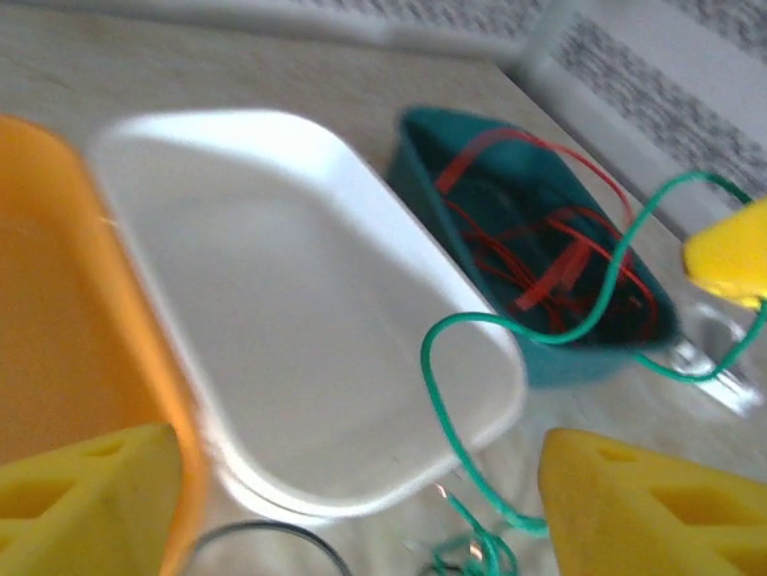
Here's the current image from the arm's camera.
Q1. What left-right shift would put the TCP in line with the white tray at pixel column 298, row 287?
a: left: 3.8 centimeters b: right: 3.8 centimeters
A1. a

Q2. The orange tray at pixel column 58, row 359 right of the gripper?
a: Yes b: No
A2. b

Q3. distance left right from fingers to the dark teal tray at pixel column 516, row 182?
a: right: 14.8 centimeters b: left: 14.8 centimeters
A3. a

Q4. how far forward must the claw go to be level with the orange tray at pixel column 58, row 359
a: 7.9 centimeters b: 12.9 centimeters c: 4.8 centimeters d: 2.9 centimeters
A4. b

